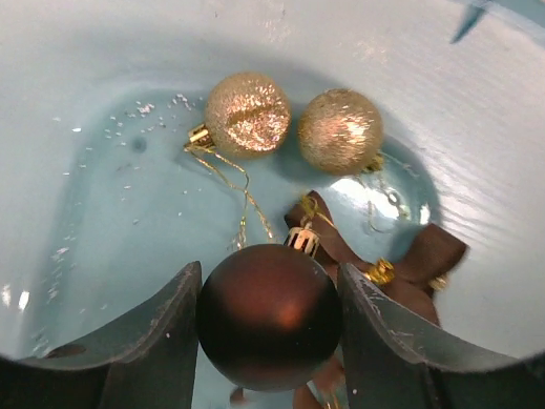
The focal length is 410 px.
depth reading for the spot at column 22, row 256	179 mm
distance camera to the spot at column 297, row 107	204 mm
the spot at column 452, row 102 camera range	216 mm
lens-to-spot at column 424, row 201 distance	209 mm
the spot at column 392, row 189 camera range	208 mm
